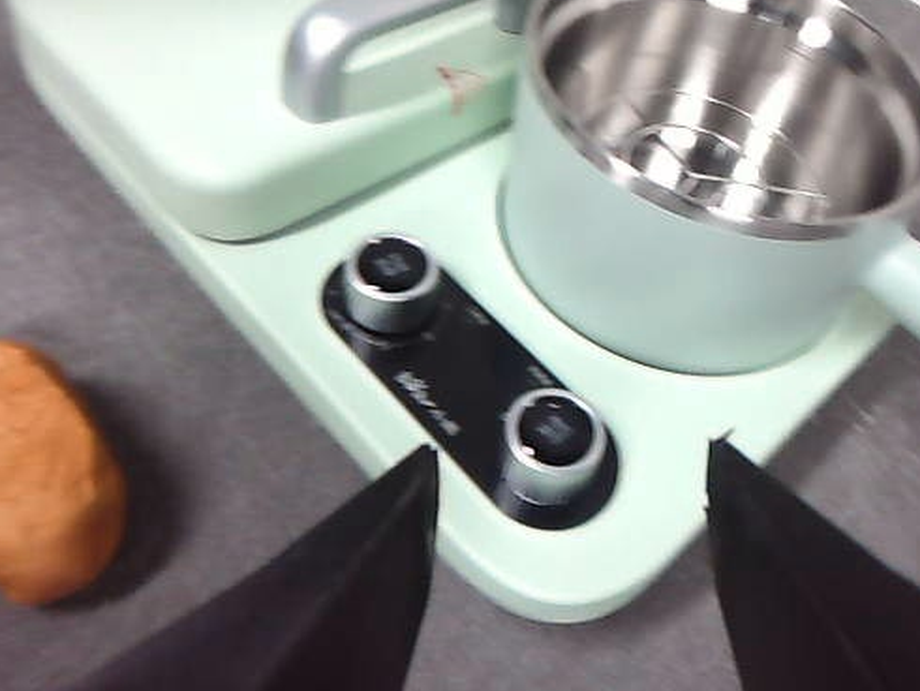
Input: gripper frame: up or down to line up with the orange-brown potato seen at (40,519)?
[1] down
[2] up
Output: 1
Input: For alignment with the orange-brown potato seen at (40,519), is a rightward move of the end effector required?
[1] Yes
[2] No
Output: 2
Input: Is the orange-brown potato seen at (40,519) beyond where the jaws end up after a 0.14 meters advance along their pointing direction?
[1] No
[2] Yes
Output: 1
